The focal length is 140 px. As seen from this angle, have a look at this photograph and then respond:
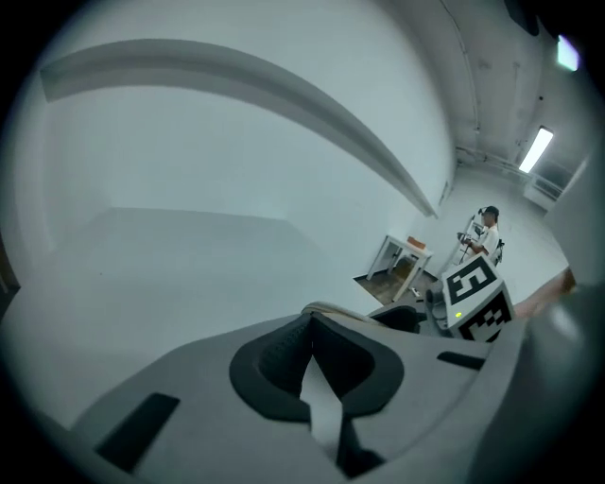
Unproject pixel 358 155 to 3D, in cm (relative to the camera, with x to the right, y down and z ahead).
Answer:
(39.6, -67.9, 98.2)

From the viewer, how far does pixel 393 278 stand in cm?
249.2

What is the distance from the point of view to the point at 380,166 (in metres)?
1.167

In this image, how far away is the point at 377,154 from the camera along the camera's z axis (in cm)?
106.5

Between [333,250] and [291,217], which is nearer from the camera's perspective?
[291,217]

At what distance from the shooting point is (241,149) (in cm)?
60.7

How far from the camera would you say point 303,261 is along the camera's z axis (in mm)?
527

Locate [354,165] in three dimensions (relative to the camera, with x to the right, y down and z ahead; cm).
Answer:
(36.0, -59.8, 101.2)

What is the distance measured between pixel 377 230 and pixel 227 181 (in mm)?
1639

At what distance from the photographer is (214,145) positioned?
1.739 ft

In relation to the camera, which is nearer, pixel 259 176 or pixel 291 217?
pixel 259 176

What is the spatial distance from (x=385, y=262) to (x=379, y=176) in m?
1.691

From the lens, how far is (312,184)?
36.03 inches

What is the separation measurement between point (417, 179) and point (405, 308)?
1.875 meters

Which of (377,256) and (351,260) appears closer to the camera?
(351,260)

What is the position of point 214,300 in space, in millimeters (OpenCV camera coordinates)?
(-204, 126, 267)

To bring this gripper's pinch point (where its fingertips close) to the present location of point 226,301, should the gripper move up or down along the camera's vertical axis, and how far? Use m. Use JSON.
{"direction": "down", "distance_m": 0.076}

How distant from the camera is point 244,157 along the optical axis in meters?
0.631

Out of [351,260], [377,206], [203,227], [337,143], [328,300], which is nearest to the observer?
[328,300]

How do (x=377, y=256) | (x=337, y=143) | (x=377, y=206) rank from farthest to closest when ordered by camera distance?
(x=377, y=256) > (x=377, y=206) > (x=337, y=143)

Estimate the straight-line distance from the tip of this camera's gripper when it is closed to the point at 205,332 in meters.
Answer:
0.238

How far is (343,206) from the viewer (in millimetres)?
1165

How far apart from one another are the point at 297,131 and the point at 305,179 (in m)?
0.289

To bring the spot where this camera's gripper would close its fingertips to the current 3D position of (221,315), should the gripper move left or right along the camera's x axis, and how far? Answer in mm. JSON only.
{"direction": "left", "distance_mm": 180}

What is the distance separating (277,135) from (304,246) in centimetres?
60.9

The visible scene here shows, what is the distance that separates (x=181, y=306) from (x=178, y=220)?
1.517 ft

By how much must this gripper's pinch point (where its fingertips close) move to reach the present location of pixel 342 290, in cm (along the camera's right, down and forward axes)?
(10.1, 9.8, 31.7)
